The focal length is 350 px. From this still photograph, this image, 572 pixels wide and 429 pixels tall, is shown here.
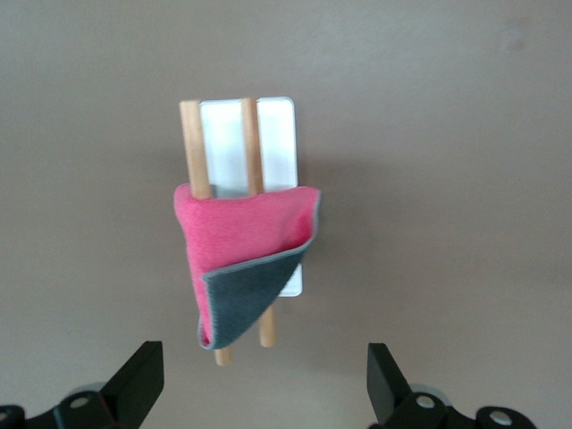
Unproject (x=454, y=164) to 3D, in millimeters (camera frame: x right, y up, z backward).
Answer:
(183, 60, -382)

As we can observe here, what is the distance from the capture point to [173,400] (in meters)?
0.522

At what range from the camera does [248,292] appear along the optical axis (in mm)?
298

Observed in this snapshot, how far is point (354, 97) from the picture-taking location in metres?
0.368

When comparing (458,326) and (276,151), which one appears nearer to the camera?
(276,151)

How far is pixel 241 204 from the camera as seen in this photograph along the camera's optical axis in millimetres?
283

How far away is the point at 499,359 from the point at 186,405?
0.451 meters

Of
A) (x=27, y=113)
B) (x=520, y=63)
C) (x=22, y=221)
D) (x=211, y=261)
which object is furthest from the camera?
(x=22, y=221)

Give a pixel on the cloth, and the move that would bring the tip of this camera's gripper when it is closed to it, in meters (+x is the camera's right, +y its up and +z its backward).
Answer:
(246, 237), offset (-0.026, 0.046, -0.129)

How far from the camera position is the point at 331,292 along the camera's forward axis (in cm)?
44.3

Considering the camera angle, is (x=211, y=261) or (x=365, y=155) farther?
(x=365, y=155)

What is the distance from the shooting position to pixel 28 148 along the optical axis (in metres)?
0.413

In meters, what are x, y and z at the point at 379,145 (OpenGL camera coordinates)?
(0.100, 0.081, -0.382)

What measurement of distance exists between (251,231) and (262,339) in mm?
125

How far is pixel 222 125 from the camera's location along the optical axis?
0.382 meters

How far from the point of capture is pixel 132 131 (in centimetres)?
39.7

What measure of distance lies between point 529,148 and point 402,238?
164mm

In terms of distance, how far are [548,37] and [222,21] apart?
12.74 inches
